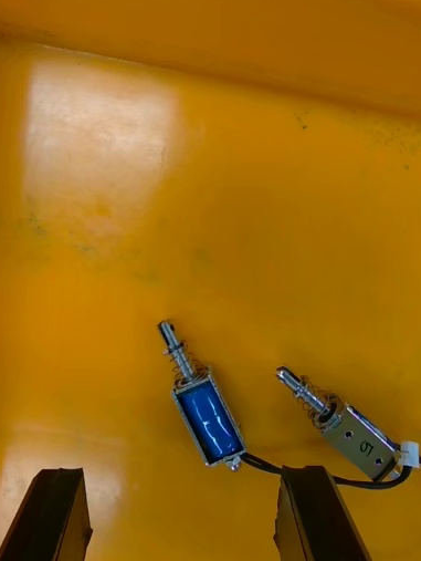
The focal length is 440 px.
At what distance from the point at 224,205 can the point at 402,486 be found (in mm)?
133

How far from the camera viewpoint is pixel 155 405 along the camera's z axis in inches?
6.45

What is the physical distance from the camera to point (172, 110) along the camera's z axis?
144mm

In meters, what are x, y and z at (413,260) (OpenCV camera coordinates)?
(0.073, -0.007, 0.160)

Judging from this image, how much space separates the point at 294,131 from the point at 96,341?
10.2 cm

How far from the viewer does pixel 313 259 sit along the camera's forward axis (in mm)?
157

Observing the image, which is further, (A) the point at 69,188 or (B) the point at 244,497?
(B) the point at 244,497

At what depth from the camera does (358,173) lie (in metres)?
0.153

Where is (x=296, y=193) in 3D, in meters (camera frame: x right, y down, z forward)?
(0.030, -0.030, 0.153)

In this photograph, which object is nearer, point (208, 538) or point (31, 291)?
point (31, 291)

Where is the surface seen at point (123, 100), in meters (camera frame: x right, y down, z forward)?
(-0.029, -0.060, 0.143)

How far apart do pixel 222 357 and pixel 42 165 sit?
93 millimetres

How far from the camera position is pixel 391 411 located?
0.171m

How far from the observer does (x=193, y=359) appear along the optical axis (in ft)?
0.526

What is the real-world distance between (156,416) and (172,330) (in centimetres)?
3.7

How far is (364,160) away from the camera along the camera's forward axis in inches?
5.98

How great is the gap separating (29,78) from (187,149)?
0.057 meters

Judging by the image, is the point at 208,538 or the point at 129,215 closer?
the point at 129,215

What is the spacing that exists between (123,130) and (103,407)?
101mm

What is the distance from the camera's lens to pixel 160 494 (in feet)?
0.563

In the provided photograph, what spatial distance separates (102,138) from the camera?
14.4 cm
